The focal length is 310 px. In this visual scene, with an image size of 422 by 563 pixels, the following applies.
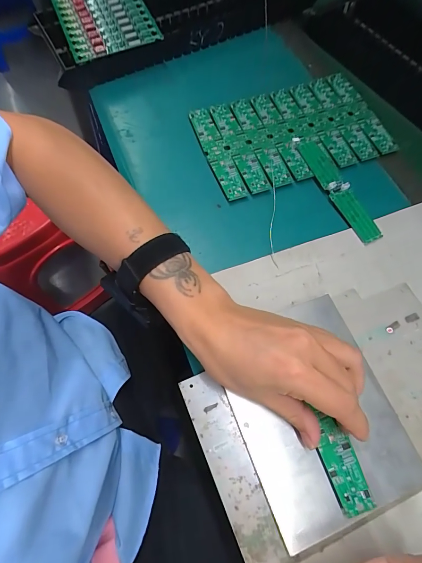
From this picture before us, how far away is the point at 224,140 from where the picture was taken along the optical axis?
1.285ft

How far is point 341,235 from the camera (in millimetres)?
349

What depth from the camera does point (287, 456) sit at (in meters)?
0.257

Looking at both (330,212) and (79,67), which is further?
(79,67)

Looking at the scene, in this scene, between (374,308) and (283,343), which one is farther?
(374,308)

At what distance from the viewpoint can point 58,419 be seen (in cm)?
31.1

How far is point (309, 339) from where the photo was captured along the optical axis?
0.735 feet

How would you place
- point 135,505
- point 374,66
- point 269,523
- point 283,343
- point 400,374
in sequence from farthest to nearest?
point 374,66
point 135,505
point 400,374
point 269,523
point 283,343

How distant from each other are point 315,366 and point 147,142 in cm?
33.3

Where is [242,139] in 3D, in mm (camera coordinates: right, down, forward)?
(40, -179, 394)

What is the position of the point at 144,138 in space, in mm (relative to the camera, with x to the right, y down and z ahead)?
(-84, -182, 399)

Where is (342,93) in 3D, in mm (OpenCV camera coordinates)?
(178, -255, 425)

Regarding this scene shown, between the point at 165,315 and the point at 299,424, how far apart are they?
13.7cm

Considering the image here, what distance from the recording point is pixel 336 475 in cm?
24.6

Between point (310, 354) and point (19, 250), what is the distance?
684 millimetres

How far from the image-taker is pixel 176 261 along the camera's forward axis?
260mm

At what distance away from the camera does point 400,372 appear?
0.957 feet

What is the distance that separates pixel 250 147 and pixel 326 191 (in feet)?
0.355

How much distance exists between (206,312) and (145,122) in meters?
0.295

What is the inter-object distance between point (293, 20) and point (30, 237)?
0.636m

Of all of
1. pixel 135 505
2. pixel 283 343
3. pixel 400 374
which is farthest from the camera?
pixel 135 505

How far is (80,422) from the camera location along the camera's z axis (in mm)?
330

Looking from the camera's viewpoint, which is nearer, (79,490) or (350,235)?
(79,490)
